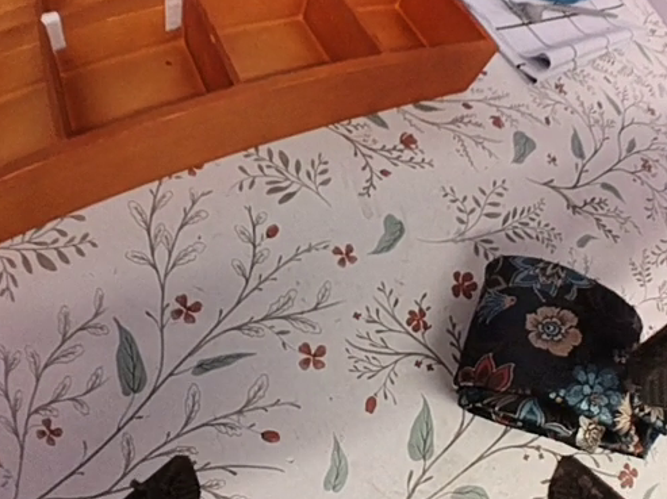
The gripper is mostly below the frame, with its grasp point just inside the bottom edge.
In the wrist camera view, aligning the jaws with the orange compartment tray seen at (294, 34) takes a move of 5.3cm left and 9.7cm up.
The gap from the gripper tips to the fabric seen at (554, 333) is around 12.8cm.
Along the gripper's pointing direction, the orange compartment tray seen at (294, 34) lies ahead of the fingertips by 24.7cm.
